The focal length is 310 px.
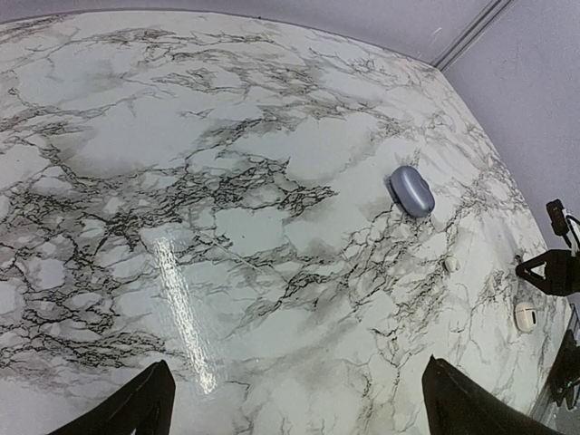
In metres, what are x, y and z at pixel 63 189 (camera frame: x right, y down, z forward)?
(-0.173, -0.025, 0.183)

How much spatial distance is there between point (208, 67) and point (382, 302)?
305 mm

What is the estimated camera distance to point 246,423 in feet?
0.564

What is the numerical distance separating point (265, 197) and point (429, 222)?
20.8cm

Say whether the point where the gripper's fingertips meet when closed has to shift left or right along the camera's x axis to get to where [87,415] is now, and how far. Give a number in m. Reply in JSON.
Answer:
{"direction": "left", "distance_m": 0.054}

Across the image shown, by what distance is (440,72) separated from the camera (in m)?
0.675

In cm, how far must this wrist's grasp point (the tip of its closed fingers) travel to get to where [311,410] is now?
13.1

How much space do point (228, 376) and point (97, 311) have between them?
9.7cm

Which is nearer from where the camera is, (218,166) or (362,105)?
(218,166)

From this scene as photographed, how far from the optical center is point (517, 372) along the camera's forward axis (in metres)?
0.312

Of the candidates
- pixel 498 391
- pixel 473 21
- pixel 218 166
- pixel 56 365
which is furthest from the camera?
pixel 473 21

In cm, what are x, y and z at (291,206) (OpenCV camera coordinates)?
(-0.4, -1.5, 26.7)

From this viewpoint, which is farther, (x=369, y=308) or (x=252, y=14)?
(x=252, y=14)

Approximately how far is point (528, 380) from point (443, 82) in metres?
0.667

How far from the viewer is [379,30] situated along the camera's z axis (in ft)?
1.796

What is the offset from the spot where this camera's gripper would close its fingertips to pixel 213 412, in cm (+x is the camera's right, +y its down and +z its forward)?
(-5.4, 6.9, 7.4)

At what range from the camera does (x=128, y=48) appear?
0.876 ft

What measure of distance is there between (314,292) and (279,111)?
0.194 meters

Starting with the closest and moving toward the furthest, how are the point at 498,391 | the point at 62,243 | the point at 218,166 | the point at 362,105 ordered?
the point at 62,243, the point at 218,166, the point at 498,391, the point at 362,105

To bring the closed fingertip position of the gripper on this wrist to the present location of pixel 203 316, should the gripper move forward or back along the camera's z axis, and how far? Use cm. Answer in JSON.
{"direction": "forward", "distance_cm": 10.1}

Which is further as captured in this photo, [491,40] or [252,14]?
[491,40]

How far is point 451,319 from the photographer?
29.5 cm

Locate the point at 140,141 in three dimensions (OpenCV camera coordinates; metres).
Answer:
(-0.131, -0.069, 0.228)

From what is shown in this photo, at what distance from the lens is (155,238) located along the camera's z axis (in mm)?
202

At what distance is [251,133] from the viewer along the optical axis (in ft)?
0.933

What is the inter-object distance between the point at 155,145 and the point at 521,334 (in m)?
0.521

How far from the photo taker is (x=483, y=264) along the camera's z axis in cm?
36.9
